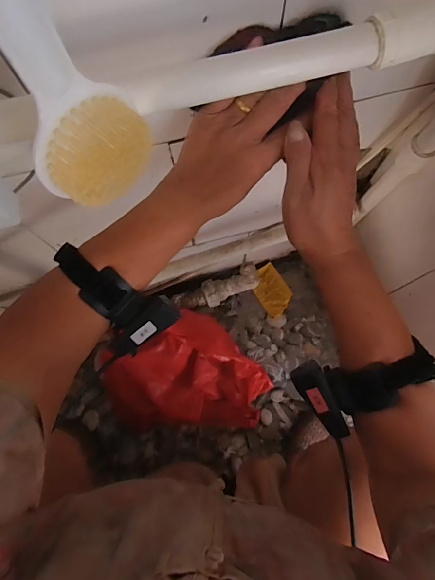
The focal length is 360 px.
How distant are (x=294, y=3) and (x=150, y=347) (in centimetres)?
66.1

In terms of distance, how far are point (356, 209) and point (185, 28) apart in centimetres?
41.1

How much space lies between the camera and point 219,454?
81.0cm

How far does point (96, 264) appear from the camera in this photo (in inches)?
12.49

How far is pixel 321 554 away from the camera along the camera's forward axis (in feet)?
0.91

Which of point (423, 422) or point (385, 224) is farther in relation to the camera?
point (385, 224)

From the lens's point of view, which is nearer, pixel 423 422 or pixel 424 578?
pixel 424 578

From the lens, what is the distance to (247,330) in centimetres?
87.9

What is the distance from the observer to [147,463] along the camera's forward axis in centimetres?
81.0

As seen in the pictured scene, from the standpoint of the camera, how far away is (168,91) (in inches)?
9.02

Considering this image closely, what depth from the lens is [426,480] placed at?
10.73 inches

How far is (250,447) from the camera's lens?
2.657 ft

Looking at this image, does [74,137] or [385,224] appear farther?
[385,224]

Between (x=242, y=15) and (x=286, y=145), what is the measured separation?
9.8 centimetres

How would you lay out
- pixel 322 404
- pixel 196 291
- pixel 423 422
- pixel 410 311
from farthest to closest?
pixel 196 291 → pixel 410 311 → pixel 322 404 → pixel 423 422

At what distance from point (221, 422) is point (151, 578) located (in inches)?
24.36

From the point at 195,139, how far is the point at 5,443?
27.0 cm

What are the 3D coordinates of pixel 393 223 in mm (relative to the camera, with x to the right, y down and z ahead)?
(270, -102, 543)

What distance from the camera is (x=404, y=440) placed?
0.29 m

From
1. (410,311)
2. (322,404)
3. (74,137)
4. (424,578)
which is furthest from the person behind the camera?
(410,311)

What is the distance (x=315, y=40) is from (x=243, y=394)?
0.71m

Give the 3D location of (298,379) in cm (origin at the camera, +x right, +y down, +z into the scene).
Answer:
(7.6, 8.4, 34.2)

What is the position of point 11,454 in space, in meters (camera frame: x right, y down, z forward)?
(-0.132, 0.106, 0.240)
